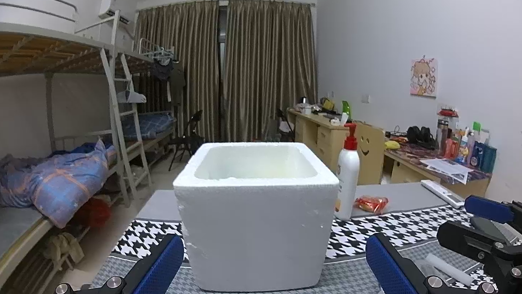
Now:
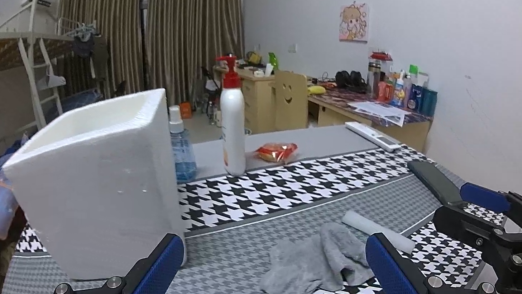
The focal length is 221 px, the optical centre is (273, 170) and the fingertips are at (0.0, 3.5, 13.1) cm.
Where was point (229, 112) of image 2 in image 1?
[350, 170]
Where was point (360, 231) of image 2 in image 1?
[437, 268]
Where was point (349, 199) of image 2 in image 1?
[428, 245]
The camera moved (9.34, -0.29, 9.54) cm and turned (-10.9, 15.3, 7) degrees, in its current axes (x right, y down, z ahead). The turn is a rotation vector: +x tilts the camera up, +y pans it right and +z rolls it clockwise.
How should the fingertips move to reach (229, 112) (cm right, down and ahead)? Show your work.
In image 1: (350, 170)
Lens distortion: too large to triangulate
Estimated depth ≈ 31.9 cm
Right of the camera ≈ -6.6 cm
Down from the camera ≈ -8.7 cm
From the fingertips = (right, down, depth) - fingertips = (-6.6, -8.7, 31.9) - (0.0, 3.5, 13.1) = (-6.6, -12.2, 18.8) cm
Would closing now pinch that exact spot? no
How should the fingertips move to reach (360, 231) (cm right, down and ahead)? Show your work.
In image 1: (437, 268)
Lens distortion: too large to triangulate
Estimated depth ≈ 26.4 cm
Right of the camera ≈ 11.3 cm
Down from the camera ≈ 7.9 cm
From the fingertips = (right, down, depth) - fingertips = (11.3, 7.9, 26.4) - (0.0, 3.5, 13.1) = (11.3, 4.4, 13.3) cm
Would closing now pinch that exact spot? no
